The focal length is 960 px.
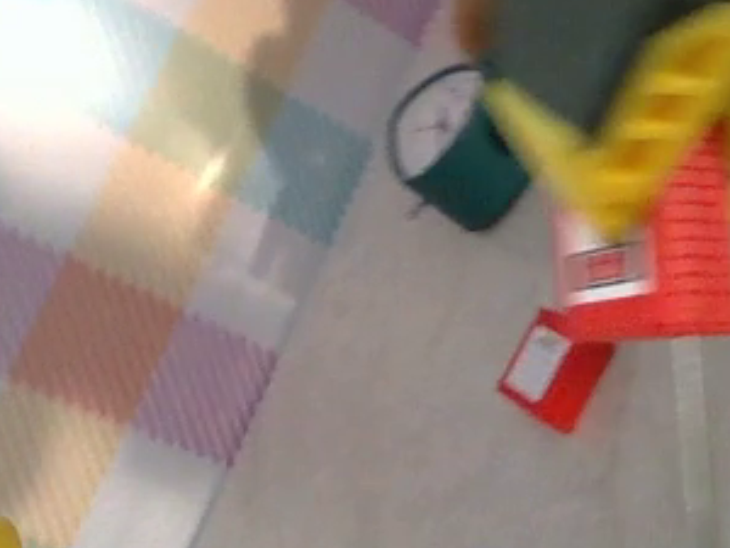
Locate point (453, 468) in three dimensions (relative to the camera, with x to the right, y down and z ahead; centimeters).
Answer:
(4.4, 9.5, 47.8)

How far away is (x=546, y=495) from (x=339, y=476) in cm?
17.2

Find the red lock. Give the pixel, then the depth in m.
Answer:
[660,242], 0.182 m

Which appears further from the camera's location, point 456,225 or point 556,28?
point 456,225

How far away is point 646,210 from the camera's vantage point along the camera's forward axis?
0.184 metres

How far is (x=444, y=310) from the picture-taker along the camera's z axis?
1.789 ft

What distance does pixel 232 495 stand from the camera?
0.665 metres

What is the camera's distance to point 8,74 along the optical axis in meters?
0.616

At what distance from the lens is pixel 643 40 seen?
15.0 centimetres

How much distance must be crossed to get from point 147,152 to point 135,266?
0.079 metres

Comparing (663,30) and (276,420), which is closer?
(663,30)

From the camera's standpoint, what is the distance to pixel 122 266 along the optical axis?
654mm

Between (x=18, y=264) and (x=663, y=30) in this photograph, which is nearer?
(x=663, y=30)

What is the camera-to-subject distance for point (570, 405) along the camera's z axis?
417 mm

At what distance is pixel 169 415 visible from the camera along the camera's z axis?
67.3 cm

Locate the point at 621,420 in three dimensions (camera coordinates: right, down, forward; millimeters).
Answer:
(107, 60, 400)

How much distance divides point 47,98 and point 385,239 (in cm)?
24.3

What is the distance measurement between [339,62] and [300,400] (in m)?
0.258
